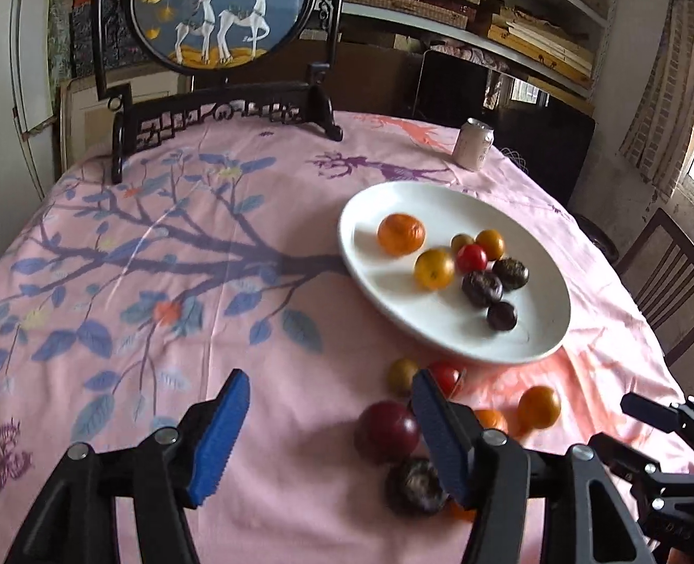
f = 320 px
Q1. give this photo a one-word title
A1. produce

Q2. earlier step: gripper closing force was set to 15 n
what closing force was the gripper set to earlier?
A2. 15 n

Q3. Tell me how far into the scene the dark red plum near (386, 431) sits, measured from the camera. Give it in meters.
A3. ~0.166 m

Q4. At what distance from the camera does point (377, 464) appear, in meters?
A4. ~0.178 m

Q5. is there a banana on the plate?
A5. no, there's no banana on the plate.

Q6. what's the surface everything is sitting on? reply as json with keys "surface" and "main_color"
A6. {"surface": "table with a printed cloth", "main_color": "pink"}

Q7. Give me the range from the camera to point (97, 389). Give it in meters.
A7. ~0.168 m

